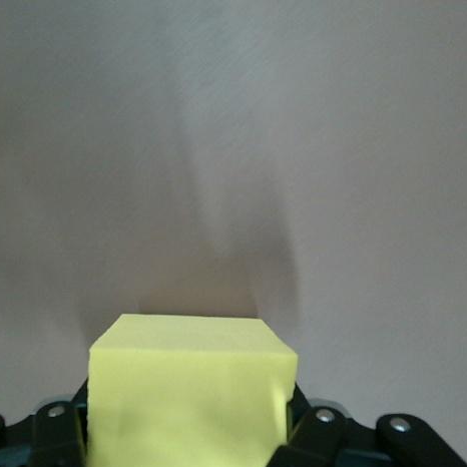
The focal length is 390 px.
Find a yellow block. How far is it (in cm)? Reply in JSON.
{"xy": [188, 393], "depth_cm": 10.9}
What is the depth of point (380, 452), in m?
0.10
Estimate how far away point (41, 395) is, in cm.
17.7
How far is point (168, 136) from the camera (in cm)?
17.3
